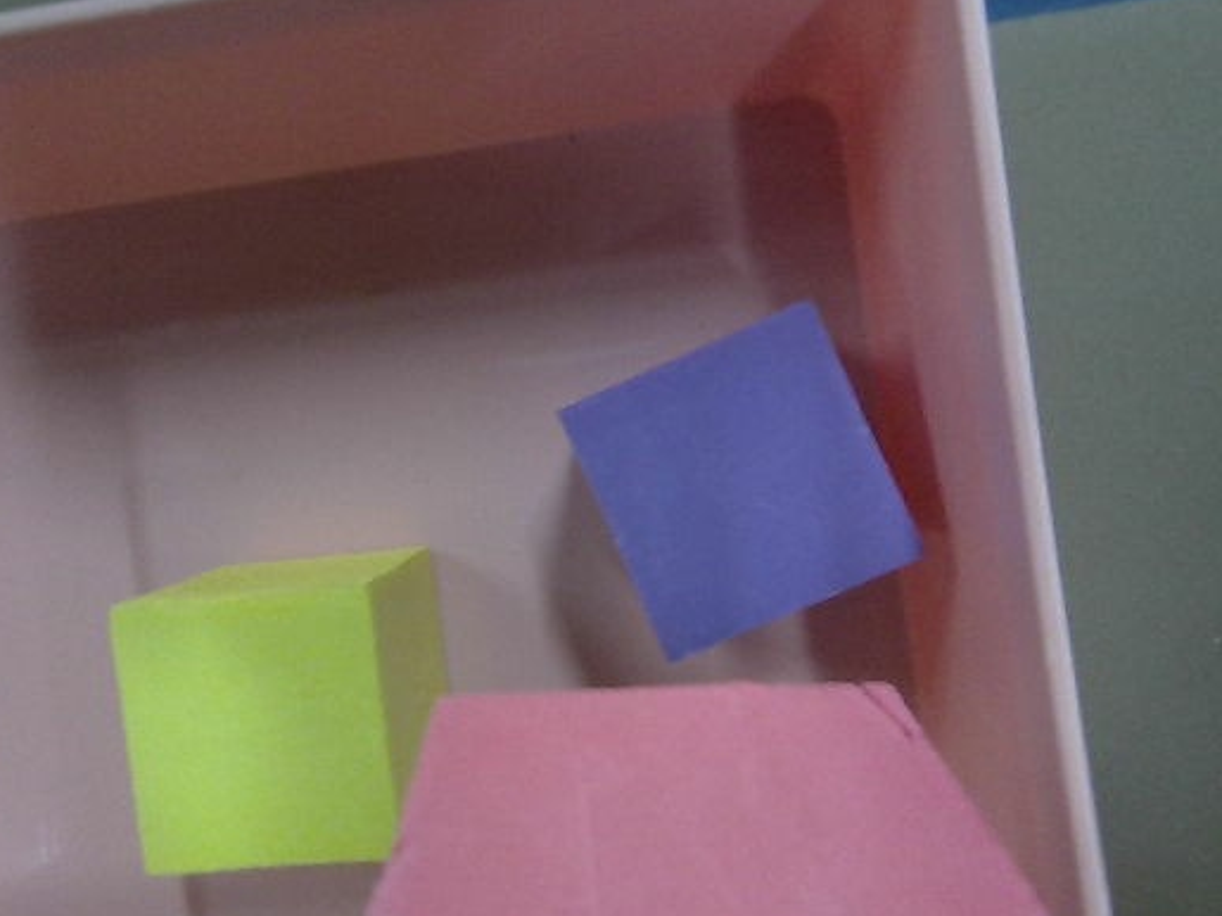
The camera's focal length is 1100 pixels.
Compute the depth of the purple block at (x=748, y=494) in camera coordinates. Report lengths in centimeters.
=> It's about 23.8 cm away.
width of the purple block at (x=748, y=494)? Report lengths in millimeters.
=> About 60 mm across.
